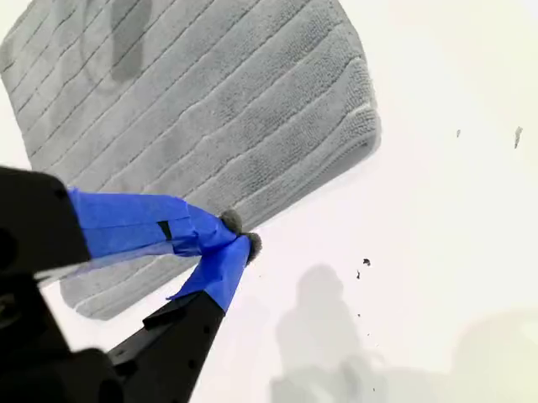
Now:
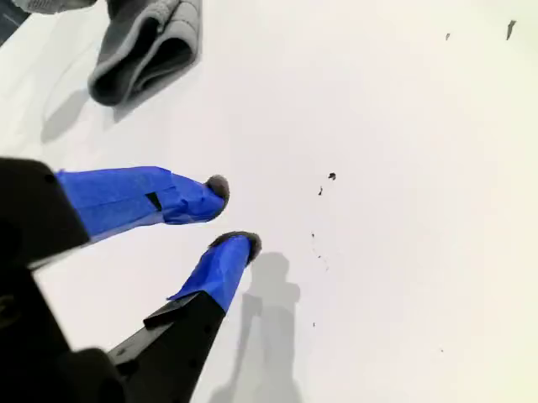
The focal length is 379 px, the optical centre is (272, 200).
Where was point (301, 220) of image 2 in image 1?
[340, 291]
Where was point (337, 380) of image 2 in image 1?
out of view
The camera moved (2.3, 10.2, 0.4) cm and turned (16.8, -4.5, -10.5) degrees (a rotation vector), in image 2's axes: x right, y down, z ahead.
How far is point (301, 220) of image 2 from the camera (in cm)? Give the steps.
In image 1: (340, 291)
Lens distortion: small
Corrected for the turn = (340, 291) rotated by (-16.8, 4.5, 10.5) degrees = (351, 440)
Parallax in y = 440 − 220 = 220 px
Pixels from centre = 440 − 200 = 240 px
Depth = (focal length × move down − pixels from centre × move ahead) ÷ parallax = (379 × 10.2 − 240 × 0.4) ÷ 220 = (3865.8 − 96) ÷ 220 = 3769.8 ÷ 220 = 17.1 cm
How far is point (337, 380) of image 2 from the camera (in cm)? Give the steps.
In image 1: out of view, so can't triangulate
Estimated depth ≈ 13.5 cm
